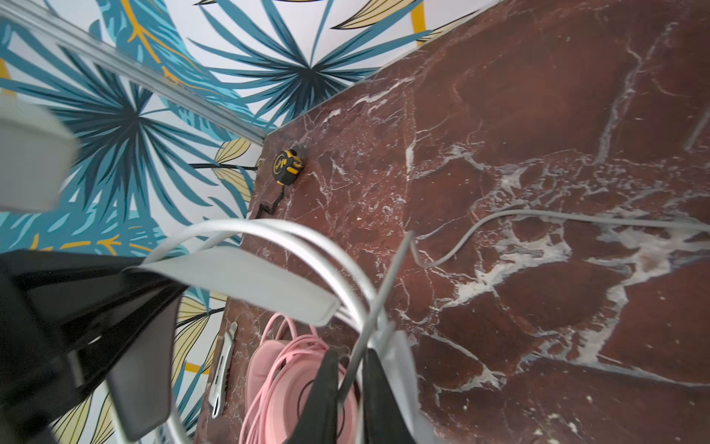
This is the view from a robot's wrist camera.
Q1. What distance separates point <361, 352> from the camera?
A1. 103 mm.

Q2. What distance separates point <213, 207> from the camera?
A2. 652 mm.

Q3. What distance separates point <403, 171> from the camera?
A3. 323 mm.

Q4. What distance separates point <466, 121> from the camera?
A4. 279 mm.

